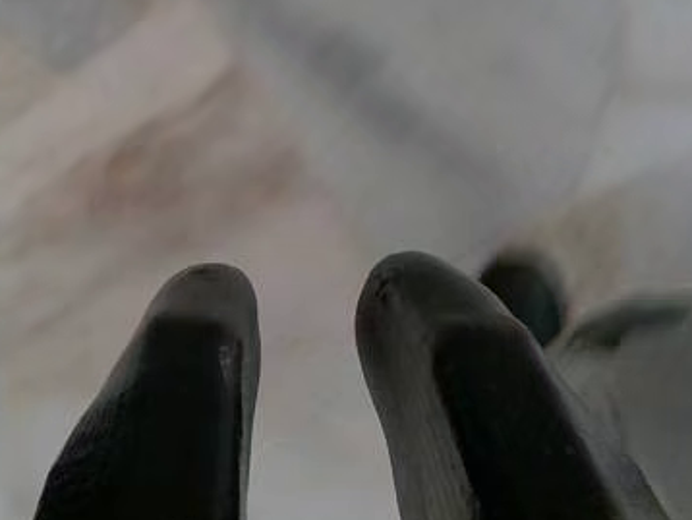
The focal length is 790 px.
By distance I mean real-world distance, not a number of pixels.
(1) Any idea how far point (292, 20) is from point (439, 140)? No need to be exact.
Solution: Around 0.16 meters.
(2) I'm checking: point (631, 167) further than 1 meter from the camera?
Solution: no
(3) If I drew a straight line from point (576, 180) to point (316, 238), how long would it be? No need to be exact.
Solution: Best guess: 0.21 meters.
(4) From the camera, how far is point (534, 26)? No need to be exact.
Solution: Maybe 0.64 meters.
